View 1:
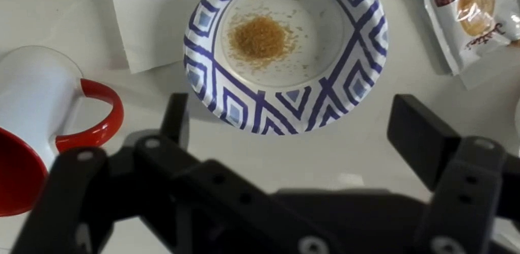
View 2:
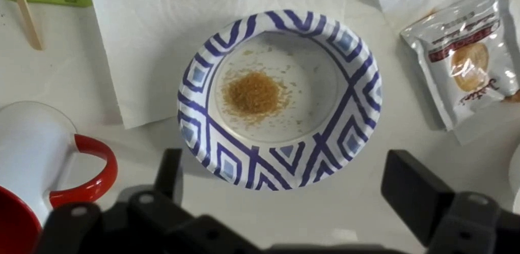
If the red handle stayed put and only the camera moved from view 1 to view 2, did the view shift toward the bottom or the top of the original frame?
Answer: the top
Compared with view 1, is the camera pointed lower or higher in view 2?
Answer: higher
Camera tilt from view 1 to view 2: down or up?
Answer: up
